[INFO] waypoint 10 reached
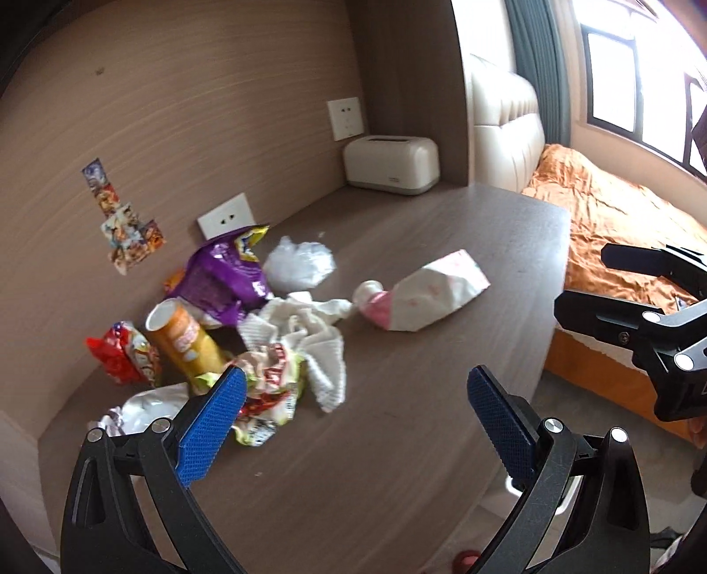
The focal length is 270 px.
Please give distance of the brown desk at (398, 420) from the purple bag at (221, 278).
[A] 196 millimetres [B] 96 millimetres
A

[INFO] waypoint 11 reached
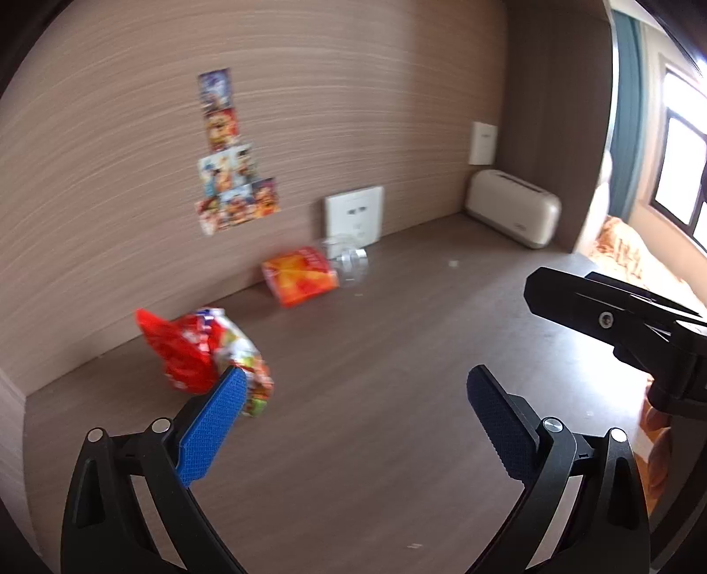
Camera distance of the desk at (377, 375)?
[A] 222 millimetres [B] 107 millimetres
A

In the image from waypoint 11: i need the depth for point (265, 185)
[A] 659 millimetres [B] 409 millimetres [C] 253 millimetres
C

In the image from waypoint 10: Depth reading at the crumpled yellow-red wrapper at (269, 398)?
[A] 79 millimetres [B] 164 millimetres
B

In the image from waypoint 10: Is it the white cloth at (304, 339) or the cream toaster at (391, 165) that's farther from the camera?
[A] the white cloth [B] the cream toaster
B

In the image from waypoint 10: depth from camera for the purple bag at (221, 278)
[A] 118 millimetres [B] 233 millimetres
B

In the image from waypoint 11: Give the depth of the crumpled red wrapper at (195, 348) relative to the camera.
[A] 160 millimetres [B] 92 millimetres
A

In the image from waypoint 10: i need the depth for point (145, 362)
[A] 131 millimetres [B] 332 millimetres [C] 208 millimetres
C

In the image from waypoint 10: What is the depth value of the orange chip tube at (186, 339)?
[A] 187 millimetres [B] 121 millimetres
A

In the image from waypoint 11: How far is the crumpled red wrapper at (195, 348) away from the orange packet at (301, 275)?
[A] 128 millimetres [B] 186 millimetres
A

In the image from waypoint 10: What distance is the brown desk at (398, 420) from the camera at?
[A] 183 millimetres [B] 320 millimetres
A

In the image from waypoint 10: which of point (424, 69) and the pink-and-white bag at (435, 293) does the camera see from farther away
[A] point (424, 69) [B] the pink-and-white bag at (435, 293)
A

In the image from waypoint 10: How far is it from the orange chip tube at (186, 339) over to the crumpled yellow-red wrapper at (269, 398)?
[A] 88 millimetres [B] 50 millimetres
A

